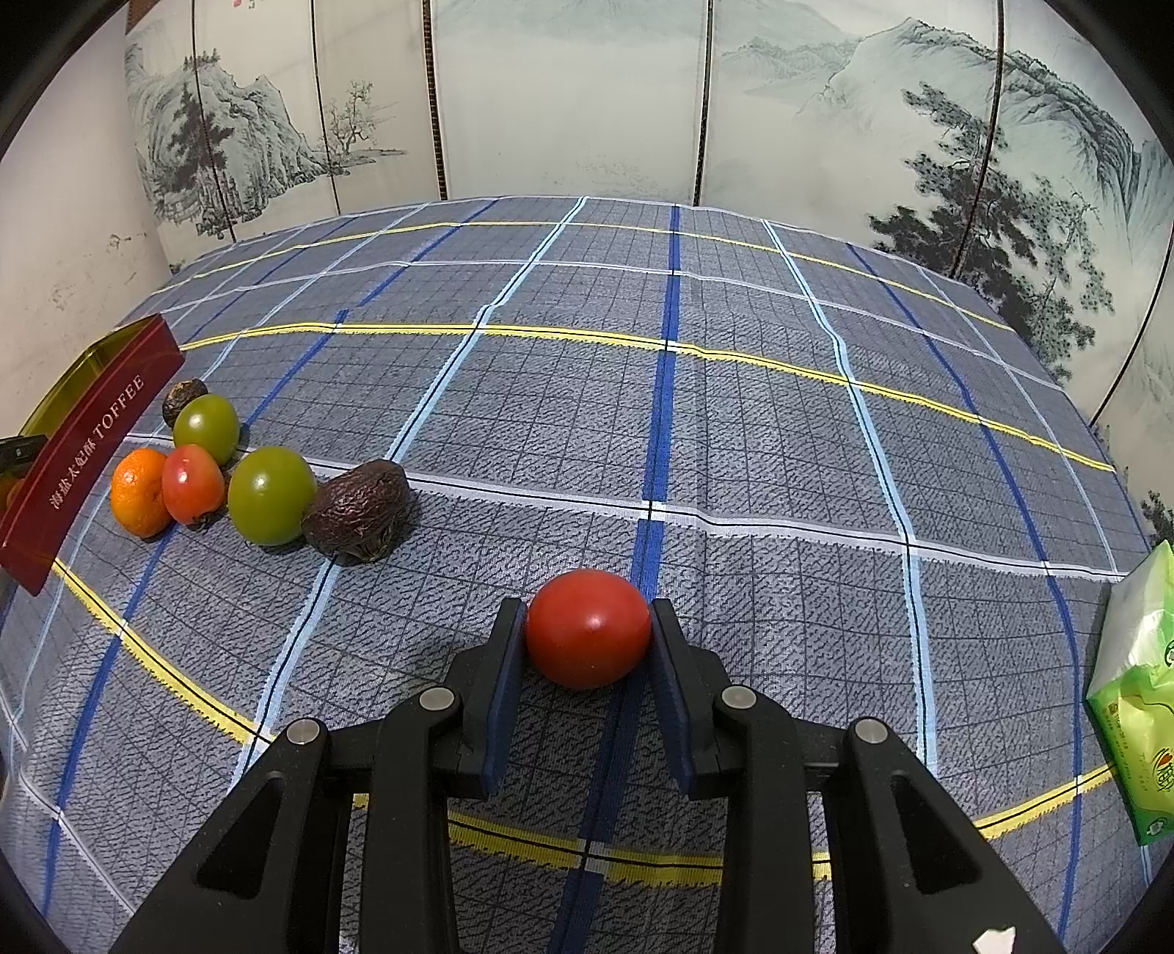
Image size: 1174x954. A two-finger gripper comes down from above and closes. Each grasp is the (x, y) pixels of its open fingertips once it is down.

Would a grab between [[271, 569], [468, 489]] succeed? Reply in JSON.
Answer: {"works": true}

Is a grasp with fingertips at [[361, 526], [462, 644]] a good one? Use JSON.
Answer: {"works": false, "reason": "finger_hits_object"}

